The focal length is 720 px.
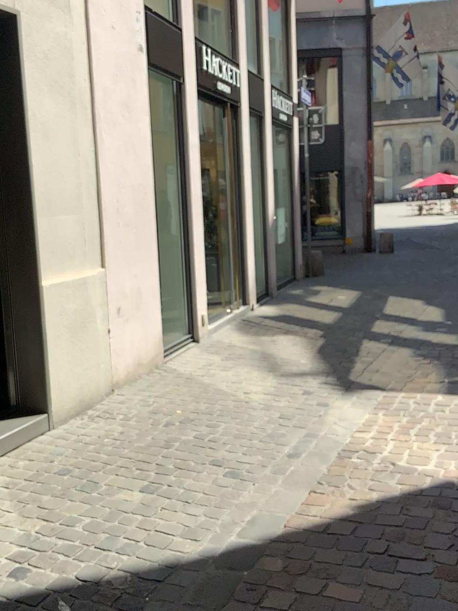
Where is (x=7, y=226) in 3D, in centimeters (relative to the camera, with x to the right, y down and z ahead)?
(-123, -44, 395)

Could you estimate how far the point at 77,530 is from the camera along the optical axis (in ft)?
9.65

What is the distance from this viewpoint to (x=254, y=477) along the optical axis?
341 centimetres

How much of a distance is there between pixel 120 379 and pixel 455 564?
2.80m

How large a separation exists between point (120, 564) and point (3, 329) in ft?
6.01

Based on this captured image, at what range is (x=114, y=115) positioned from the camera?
4929 mm

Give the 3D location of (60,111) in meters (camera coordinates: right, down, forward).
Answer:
(-1.03, -1.19, 4.37)

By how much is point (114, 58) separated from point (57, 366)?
2.17 meters

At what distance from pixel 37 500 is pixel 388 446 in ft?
5.72

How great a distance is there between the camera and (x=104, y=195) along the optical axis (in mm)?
4752

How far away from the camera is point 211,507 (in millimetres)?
3126

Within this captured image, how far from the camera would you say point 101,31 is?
4.74 meters

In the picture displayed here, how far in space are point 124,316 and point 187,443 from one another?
1367 millimetres

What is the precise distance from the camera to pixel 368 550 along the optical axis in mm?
2716

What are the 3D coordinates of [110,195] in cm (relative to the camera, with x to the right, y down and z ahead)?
(-80, -74, 481)

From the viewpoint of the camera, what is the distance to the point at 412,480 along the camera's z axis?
11.0 feet

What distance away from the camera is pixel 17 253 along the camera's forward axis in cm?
398
